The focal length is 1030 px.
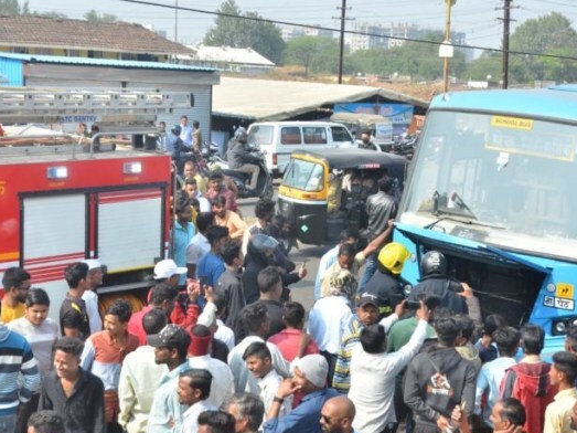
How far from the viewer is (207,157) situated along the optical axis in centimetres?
2694

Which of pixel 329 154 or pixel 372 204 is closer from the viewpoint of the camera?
pixel 372 204

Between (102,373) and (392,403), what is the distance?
2058mm

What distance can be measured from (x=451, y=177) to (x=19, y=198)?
417 centimetres

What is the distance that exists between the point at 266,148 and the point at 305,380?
65.8 feet

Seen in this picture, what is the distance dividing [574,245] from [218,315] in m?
3.26

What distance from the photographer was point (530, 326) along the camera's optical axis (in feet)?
23.3

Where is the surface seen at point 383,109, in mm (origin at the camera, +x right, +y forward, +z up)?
(3524, 38173, 3952)

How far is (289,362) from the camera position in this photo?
7450 millimetres

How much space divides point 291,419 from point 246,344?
0.95 metres

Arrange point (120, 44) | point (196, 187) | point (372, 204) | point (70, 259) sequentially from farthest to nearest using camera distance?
point (120, 44), point (196, 187), point (372, 204), point (70, 259)

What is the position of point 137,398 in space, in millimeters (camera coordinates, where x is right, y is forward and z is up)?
(-992, 6848, -1196)

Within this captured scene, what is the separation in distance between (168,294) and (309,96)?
97.8ft

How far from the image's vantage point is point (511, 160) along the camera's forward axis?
984cm

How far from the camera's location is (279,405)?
663cm

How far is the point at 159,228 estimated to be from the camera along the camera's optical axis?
1058cm

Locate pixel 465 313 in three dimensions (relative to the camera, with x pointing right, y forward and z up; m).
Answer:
(1.57, 9.08, -0.86)

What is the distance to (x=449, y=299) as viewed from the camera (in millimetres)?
8950

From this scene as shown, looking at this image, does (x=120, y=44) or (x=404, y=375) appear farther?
(x=120, y=44)

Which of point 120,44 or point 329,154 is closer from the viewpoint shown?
point 329,154

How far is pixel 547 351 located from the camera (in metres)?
9.22

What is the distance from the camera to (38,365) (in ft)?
25.0

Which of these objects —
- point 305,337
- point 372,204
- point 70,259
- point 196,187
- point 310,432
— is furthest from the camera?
point 196,187
